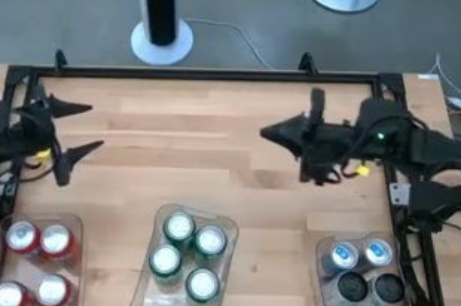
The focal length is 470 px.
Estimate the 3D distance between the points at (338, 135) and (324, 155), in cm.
5.1
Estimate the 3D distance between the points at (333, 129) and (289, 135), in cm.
7.3
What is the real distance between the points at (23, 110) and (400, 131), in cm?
59.3
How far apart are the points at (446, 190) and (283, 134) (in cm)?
35.4
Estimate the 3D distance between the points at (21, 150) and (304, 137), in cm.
47.3
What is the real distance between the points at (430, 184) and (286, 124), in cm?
33.1
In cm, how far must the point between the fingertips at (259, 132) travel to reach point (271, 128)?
2.3
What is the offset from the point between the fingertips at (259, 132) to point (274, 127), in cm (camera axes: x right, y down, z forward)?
2.4, -1.0, -1.1
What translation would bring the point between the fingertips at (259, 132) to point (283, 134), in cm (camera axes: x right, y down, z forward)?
3.7, 0.4, -2.5
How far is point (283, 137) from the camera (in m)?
0.81
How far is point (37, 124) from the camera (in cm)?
75.5
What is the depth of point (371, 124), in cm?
69.7
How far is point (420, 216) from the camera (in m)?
0.92
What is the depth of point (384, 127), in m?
0.69
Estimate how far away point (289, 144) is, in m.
0.81
